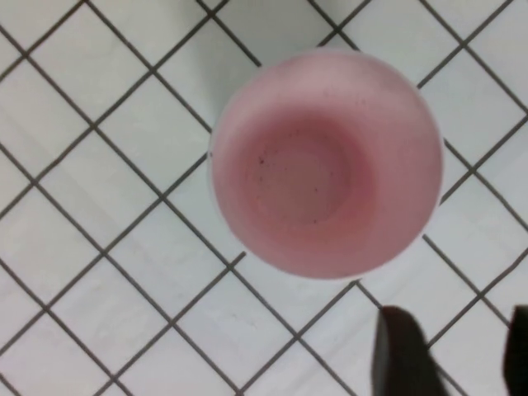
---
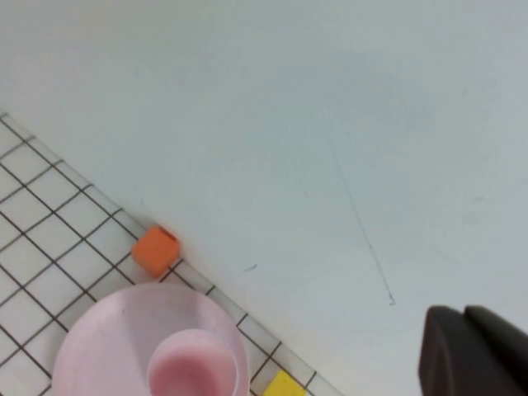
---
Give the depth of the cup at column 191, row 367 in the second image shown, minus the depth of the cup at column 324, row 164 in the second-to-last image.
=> 0.230 m.
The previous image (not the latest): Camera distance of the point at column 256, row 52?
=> 0.286 m.
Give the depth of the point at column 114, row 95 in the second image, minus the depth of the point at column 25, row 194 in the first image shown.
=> 0.145 m.
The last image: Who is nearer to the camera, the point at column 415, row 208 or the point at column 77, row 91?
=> The point at column 415, row 208.
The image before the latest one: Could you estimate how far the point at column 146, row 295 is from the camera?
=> 0.293 m.
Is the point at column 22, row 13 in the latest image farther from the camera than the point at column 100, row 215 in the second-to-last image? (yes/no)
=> Yes.
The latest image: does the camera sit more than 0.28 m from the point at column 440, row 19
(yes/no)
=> No.
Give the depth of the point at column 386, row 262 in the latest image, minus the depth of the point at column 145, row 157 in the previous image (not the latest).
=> 0.063 m.
